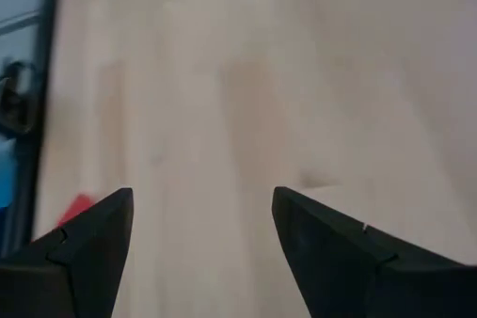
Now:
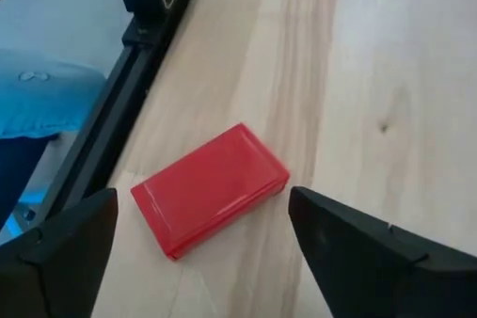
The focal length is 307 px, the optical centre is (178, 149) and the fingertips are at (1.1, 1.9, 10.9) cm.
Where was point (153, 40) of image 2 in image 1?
[29, 153]
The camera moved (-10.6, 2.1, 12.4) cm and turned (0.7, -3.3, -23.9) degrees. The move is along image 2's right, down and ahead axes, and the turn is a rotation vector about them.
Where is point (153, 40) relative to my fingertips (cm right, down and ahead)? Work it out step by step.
In image 1: (29, 153)
Lens distortion: small
With the camera's turn undone = (29, 153) rotated by (-0.7, 3.3, 23.9) degrees = (60, 101)
Disparity in x = 60 − 153 = -93 px
Pixels from centre = 60 − 178 = -118 px
Depth = (focal length × move right − pixels from centre × move ahead) ÷ disparity = (307 × (-10.6) − (-118) × 12.4) ÷ (-93) = (-3254.2 − (-1463.2)) ÷ (-93) = -1791 ÷ (-93) = 19.3 cm
Right of the camera = (x − centre x) × depth ÷ focal length = (153 − 178) × 19.3 ÷ 307 = -1.6 cm
Down from the camera = (y − centre y) × depth ÷ focal length = (40 − 149) × 19.3 ÷ 307 = -6.9 cm
Offset = (right, down, depth) − fingertips = (-1.6, -6.9, 19.3) − (1.1, 1.9, 10.9) = (-2.7, -8.8, 8.4) cm
Between the fingers? no
